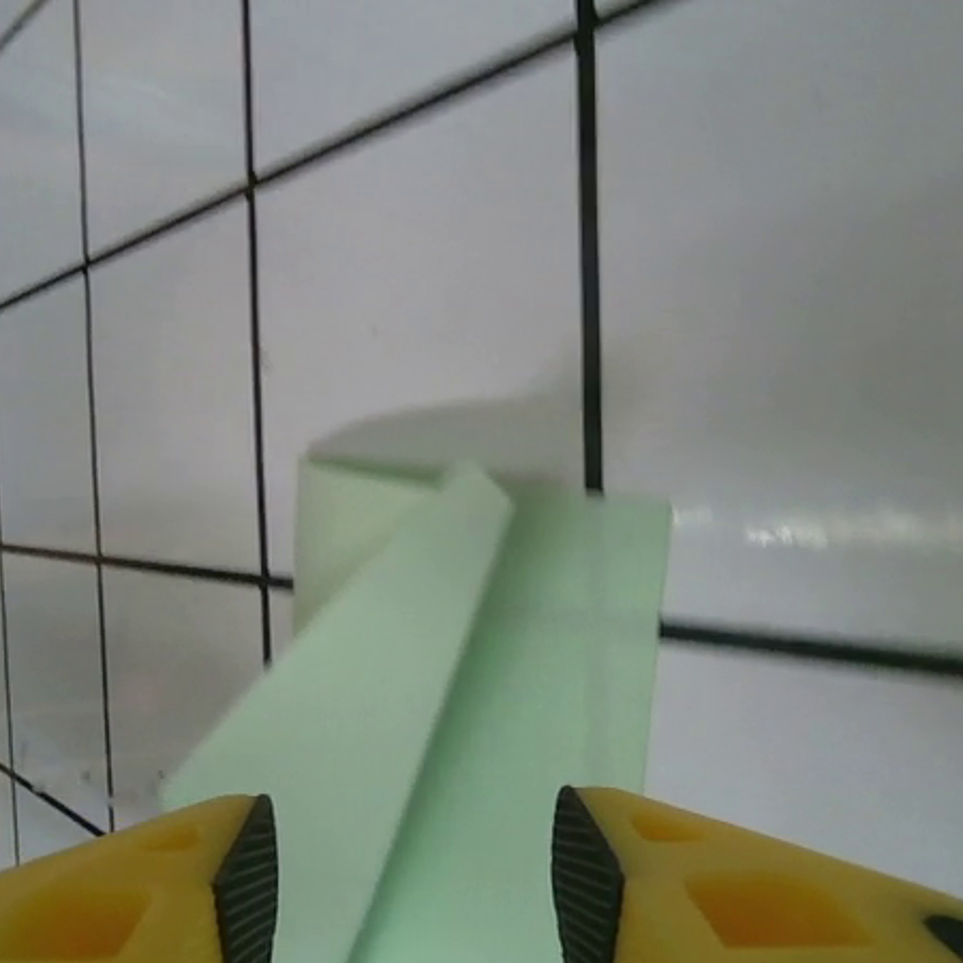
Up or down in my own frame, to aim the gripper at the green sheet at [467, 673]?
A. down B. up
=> A.
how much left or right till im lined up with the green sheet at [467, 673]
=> right 0.012 m
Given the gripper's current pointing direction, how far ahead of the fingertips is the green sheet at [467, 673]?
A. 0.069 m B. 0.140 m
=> A.
